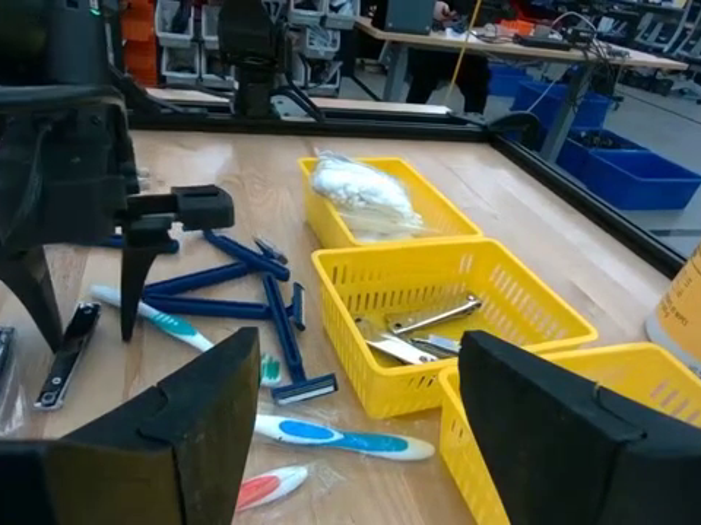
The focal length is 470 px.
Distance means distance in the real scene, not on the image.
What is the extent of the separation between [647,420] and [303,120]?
63.9cm

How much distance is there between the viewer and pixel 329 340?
330 mm

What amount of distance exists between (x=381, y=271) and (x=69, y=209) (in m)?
0.21

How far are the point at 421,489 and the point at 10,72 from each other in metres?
0.28

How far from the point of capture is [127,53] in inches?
96.98

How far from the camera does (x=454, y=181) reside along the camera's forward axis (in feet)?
2.02

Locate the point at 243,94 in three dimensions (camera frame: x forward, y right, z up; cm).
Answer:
(62.1, -14.3, 22.4)

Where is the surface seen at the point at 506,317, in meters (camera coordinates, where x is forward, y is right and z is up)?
(0.358, 0.113, -0.040)

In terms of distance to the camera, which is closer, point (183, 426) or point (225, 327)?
point (183, 426)

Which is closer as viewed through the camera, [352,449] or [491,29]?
[352,449]

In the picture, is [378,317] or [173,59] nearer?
[378,317]

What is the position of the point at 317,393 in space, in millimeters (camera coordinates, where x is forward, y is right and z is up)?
(278, -20, -77)

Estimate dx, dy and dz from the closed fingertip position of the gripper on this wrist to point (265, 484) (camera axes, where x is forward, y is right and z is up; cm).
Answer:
(11.8, -4.3, -8.9)

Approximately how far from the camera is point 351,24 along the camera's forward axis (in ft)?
7.05

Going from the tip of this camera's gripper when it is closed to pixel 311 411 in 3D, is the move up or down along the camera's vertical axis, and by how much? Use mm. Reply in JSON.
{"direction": "down", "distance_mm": 68}

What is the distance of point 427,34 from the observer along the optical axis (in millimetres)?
2256

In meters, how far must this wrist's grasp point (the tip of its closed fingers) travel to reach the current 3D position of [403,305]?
0.27

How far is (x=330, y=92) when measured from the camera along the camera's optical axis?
2.39m

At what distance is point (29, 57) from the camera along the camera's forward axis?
0.20 meters

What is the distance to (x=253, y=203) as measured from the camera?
1.566ft

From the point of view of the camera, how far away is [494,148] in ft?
2.47

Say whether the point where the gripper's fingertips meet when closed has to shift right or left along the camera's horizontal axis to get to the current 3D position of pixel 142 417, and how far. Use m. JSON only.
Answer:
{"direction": "left", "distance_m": 0.029}

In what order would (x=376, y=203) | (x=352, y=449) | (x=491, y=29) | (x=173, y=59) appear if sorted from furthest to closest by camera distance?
(x=491, y=29) > (x=173, y=59) > (x=376, y=203) > (x=352, y=449)

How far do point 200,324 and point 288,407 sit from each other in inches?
3.56

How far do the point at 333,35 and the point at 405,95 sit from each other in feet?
2.00

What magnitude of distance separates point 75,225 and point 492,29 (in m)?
2.83

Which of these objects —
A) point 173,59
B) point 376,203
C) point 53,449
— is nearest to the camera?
point 53,449
